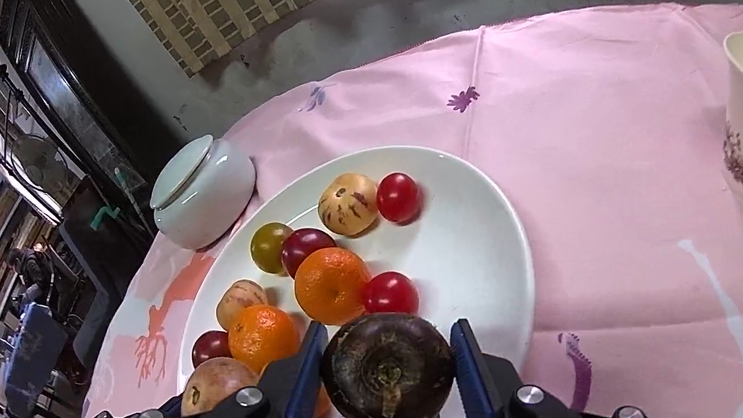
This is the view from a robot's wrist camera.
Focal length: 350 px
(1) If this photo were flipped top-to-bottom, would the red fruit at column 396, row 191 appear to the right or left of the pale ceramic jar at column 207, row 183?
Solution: right
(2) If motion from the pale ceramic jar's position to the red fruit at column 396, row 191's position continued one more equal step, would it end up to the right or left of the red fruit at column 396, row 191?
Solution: right
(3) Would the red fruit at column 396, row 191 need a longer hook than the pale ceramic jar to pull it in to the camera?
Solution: no
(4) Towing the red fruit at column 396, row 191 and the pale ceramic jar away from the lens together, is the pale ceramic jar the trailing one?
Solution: no
